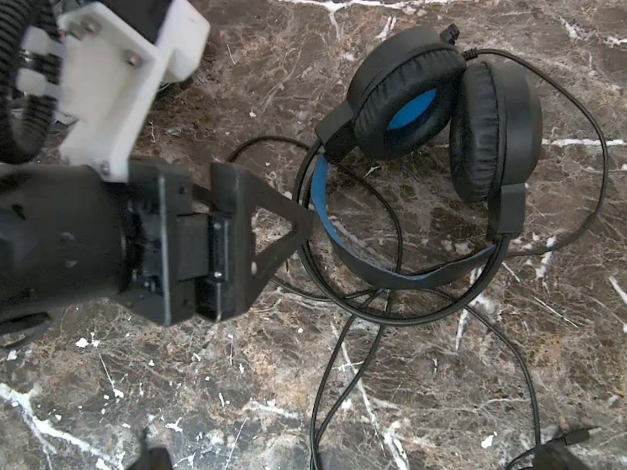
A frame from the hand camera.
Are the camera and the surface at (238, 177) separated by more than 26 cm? no
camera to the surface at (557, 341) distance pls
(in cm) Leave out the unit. 27.9
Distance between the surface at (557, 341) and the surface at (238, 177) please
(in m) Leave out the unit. 0.277
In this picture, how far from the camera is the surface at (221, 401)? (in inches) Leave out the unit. 12.3
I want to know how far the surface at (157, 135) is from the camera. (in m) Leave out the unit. 0.405
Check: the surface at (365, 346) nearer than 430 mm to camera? yes
